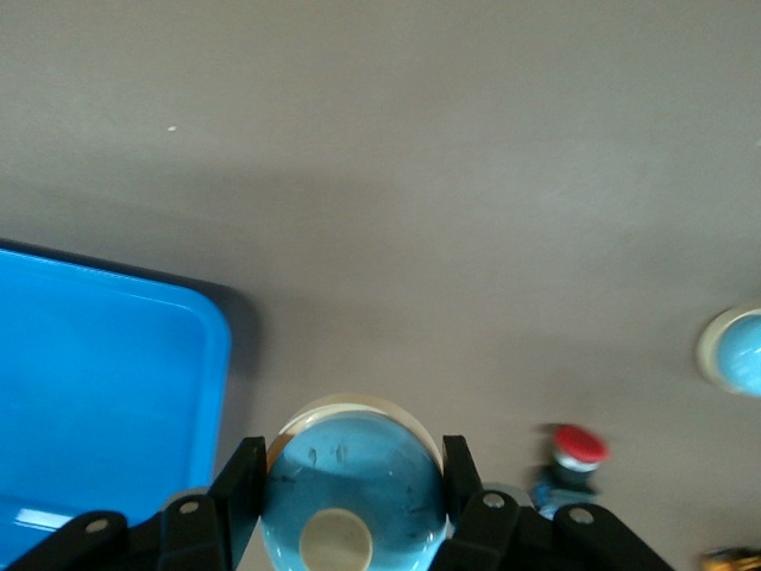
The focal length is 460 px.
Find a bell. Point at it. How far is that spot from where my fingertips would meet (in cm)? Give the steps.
Where the fingertips would meet: at (353, 455), depth ≈ 16.4 cm
Bell: at (352, 483), depth ≈ 12.6 cm
Ahead = object depth − fingertip depth = 12.6 − 16.4 = -3.8 cm
Right of the fingertips ≈ 0.2 cm
Down from the fingertips ≈ -0.6 cm
Total distance = √(ahead² + right² + down²) = √((-3.8)² + 0.2² + (-0.6)²) = 3.9 cm
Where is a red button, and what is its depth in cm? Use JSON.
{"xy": [579, 450], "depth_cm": 33.1}
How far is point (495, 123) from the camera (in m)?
0.312
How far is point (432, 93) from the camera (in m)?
0.308
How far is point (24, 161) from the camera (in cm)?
32.1
